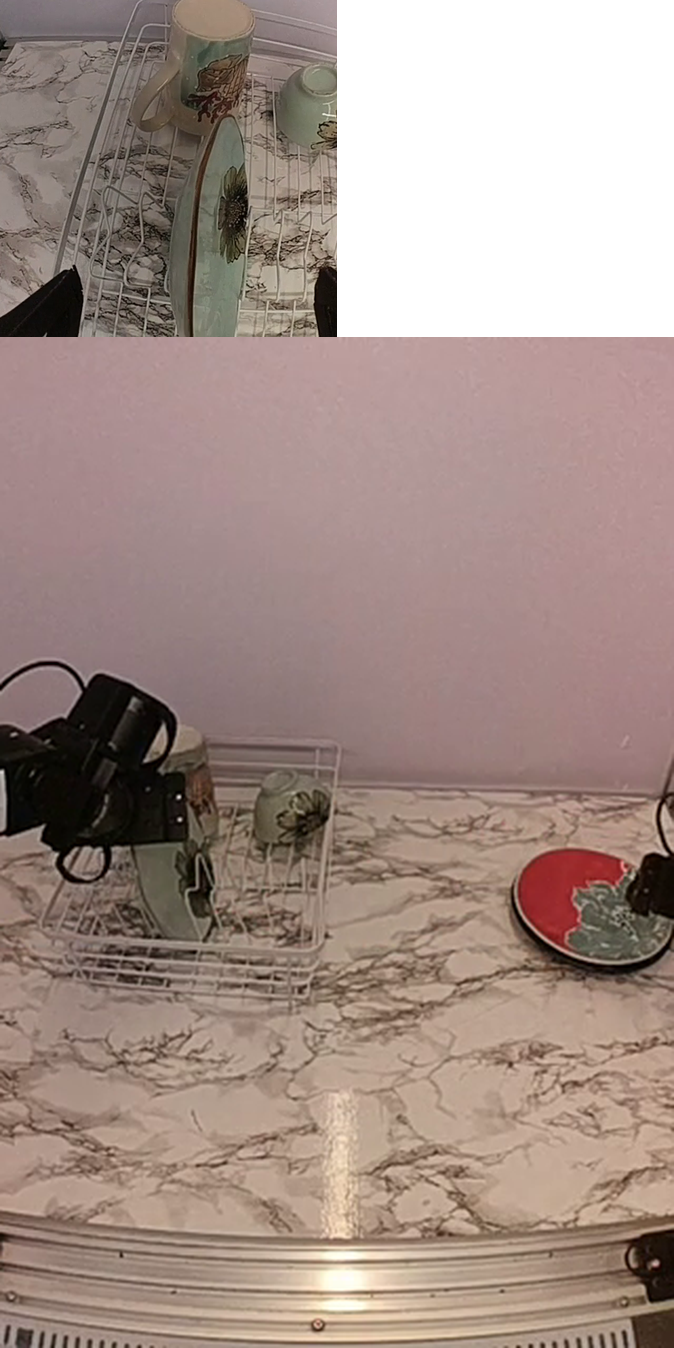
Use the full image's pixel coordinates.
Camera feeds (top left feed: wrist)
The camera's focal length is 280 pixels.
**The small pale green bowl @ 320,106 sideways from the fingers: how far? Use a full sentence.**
Compared with the fingertips, the small pale green bowl @ 320,106 sits off to the side by 13.7 cm right.

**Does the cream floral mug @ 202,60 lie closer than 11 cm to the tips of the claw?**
No.

